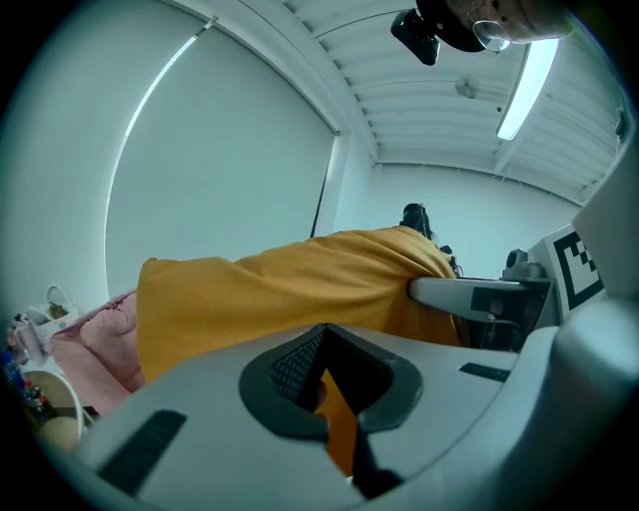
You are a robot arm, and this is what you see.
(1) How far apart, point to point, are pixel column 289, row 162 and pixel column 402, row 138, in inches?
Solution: ~66.5 inches.
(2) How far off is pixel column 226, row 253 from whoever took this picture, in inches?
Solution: ~35.8 inches.
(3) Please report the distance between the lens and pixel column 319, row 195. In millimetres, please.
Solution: ~1594 millimetres.
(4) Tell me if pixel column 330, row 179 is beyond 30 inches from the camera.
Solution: Yep.
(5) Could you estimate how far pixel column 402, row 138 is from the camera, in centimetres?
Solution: ~162.5 centimetres.
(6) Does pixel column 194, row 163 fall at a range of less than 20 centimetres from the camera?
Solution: Nope.
